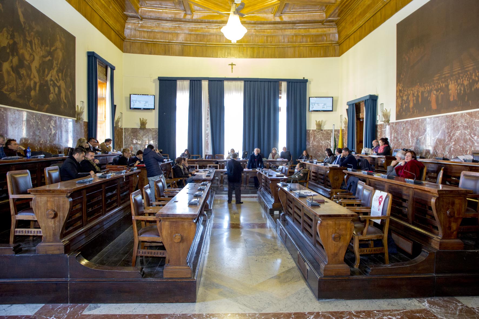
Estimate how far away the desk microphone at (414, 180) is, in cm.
400.0
